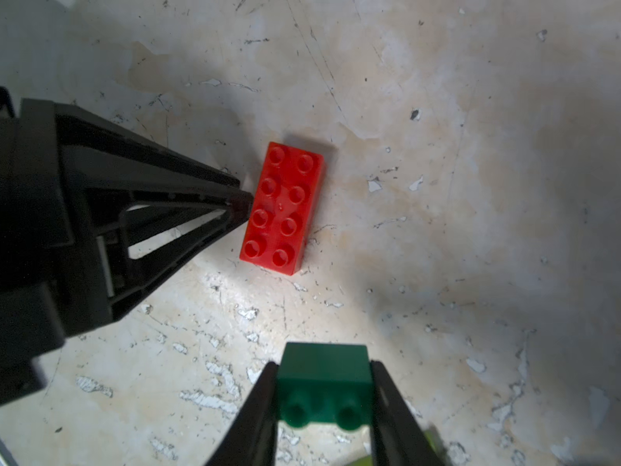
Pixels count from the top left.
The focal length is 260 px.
The distance separating the small dark-green brick near [323, 375] and pixel [536, 50] is roughly 0.192m.
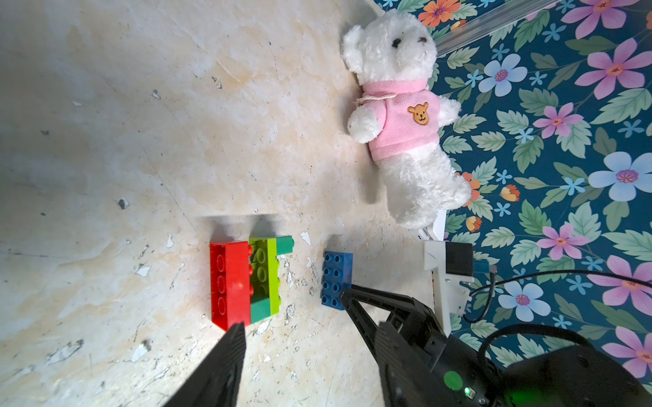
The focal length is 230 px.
The distance separating the blue brick near [334, 278] and pixel [68, 161] is roughly 0.252m.
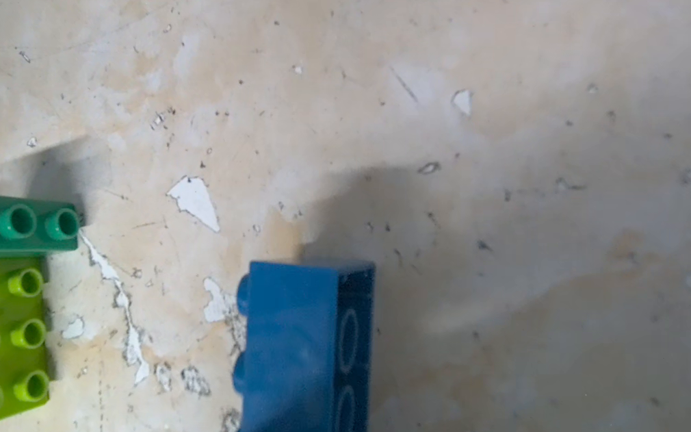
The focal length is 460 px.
The distance separating the blue brick near [296, 368] and pixel [605, 348] is roughly 0.064m.
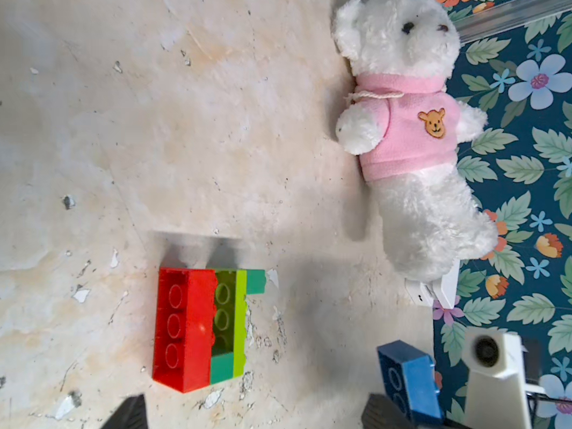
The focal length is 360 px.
The distance separating the lime brick near [239, 320] and the red brick near [182, 325] is roughly 0.042m.
